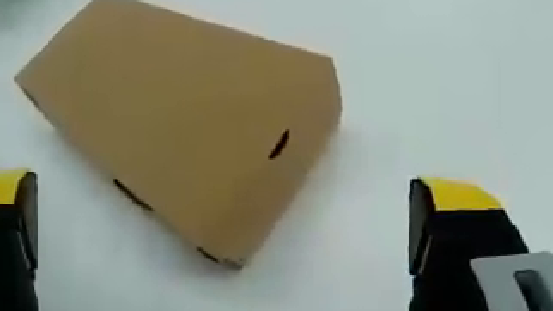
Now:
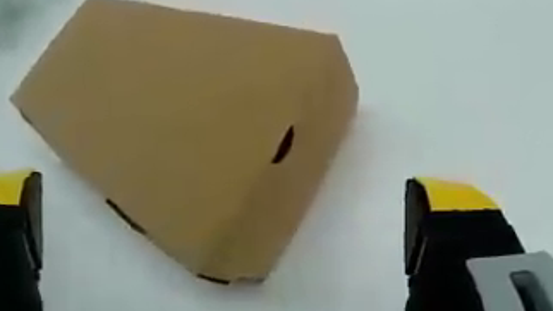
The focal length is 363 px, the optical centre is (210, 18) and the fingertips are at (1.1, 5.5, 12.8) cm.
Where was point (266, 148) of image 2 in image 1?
[264, 145]
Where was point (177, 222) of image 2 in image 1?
[181, 201]
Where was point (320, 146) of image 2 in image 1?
[304, 153]
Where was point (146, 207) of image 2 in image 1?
[152, 186]
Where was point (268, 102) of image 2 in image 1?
[265, 109]
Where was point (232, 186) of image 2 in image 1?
[231, 176]
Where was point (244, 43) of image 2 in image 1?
[249, 55]
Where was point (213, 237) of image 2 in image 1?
[210, 220]
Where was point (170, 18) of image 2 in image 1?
[178, 22]
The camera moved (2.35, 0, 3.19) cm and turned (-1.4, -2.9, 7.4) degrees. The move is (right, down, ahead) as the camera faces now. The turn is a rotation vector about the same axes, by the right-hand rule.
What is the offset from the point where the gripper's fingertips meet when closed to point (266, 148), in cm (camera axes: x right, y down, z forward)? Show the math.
In image 1: (264, 145)
Lens distortion: small
Without the rotation = (264, 145) rotated by (1.4, 2.9, -7.4) degrees = (298, 127)
Shift in x = 298 - 266 = 32 px
Pixels from centre = 298 - 210 = 88 px
Depth = (focal length * move right - pixels from centre * move ahead) / shift = (363 * 2.35 - 88 * 3.19) / 32 = (853.05 - 280.72) / 32 = 572.33 / 32 = 17.9 cm
Right of the camera ~ 2.9 cm
Down from the camera ~ 6.8 cm
From the fingertips = (right, down, depth) - fingertips = (2.9, 6.8, 17.9) - (1.1, 5.5, 12.8) = (1.8, 1.3, 5.1) cm
Between the fingers? no
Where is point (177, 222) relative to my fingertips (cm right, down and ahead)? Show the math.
In image 1: (181, 201)
Lens distortion: significant, but it mostly cancels in the depth
Without the rotation = (181, 201) rotated by (1.4, 2.9, -7.4) degrees = (223, 191)
Shift in x = 223 - 177 = 46 px
Pixels from centre = 223 - 210 = 13 px
Depth = (focal length * move right - pixels from centre * move ahead) / shift = (363 * 2.35 - 13 * 3.19) / 46 = (853.05 - 41.47) / 46 = 811.58 / 46 = 17.6 cm
Right of the camera ~ -1.8 cm
Down from the camera ~ 11.2 cm
From the fingertips = (right, down, depth) - fingertips = (-1.8, 11.2, 17.6) - (1.1, 5.5, 12.8) = (-2.9, 5.7, 4.8) cm
Between the fingers? no
